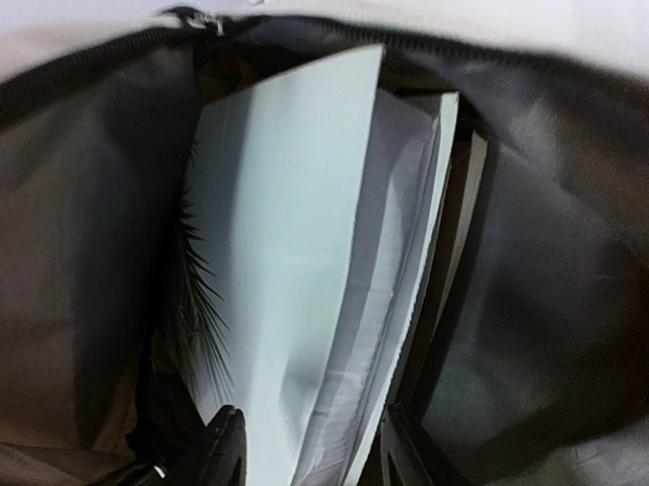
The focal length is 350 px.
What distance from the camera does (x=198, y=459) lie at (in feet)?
0.204

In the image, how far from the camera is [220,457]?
0.212 feet

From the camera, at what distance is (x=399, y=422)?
0.083 meters

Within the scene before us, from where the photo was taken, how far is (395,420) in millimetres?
85

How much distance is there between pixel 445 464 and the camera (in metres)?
0.062

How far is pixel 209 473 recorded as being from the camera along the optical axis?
5.8 cm
